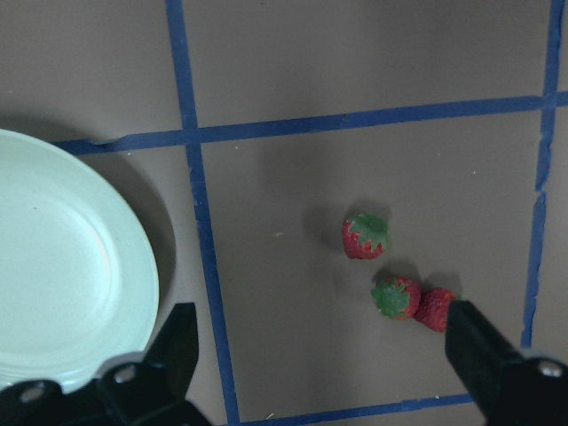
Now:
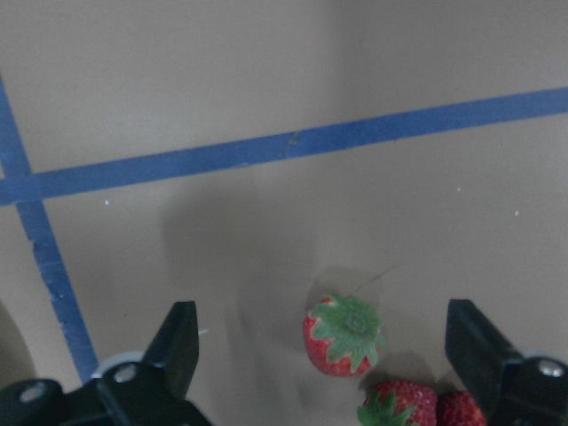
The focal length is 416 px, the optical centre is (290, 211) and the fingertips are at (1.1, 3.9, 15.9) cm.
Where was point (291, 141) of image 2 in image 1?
[343, 119]
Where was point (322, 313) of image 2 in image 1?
[356, 218]
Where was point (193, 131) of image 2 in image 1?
[289, 109]
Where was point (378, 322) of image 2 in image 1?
[388, 227]
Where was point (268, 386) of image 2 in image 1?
[315, 274]
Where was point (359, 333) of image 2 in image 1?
[377, 230]
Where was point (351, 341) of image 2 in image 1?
[372, 233]
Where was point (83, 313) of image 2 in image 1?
[211, 215]
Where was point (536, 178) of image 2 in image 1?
[486, 151]
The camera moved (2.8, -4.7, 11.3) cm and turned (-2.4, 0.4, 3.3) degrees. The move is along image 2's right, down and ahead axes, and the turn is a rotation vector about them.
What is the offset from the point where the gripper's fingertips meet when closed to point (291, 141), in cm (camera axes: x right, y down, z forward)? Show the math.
Same point in image 1: (343, 119)
Lens distortion: small
Corrected for the turn = (343, 119) rotated by (2.4, -0.4, -3.3) degrees = (335, 98)
Disparity in x = 335 - 291 = 44 px
Pixels from centre = 335 - 290 = 45 px
Depth = (focal length * move right - pixels from centre * move ahead) / disparity = (416 * 2.8 - 45 * 11.3) / 44 = (1164.8 - 508.5) / 44 = 656.3 / 44 = 14.9 cm
Right of the camera = (x - centre x) * depth / focal length = (291 - 290) * 14.9 / 416 = 0.0 cm
Down from the camera = (y - centre y) * depth / focal length = (141 - 211) * 14.9 / 416 = -2.5 cm
From the fingertips = (right, down, depth) - fingertips = (0.0, -2.5, 14.9) - (1.1, 3.9, 15.9) = (-1.1, -6.4, -1.0) cm
Between the fingers? no
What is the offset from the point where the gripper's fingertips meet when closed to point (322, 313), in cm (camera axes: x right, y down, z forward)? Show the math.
Same point in image 1: (356, 218)
Lens distortion: small
Corrected for the turn = (356, 218) rotated by (2.4, -0.4, -3.3) degrees = (353, 197)
Disparity in y = 197 - 313 = -116 px
Pixels from centre = 197 - 211 = -14 px
Depth = (focal length * move down - pixels from centre * move ahead) / disparity = (416 * (-4.7) - (-14) * 11.3) / (-116) = (-1955.2 - (-158.2)) / (-116) = -1797 / (-116) = 15.5 cm
Right of the camera = (x - centre x) * depth / focal length = (322 - 290) * 15.5 / 416 = 1.2 cm
Down from the camera = (y - centre y) * depth / focal length = (313 - 211) * 15.5 / 416 = 3.8 cm
From the fingertips = (right, down, depth) - fingertips = (1.2, 3.8, 15.5) - (1.1, 3.9, 15.9) = (0.1, -0.1, -0.4) cm
Between the fingers? yes
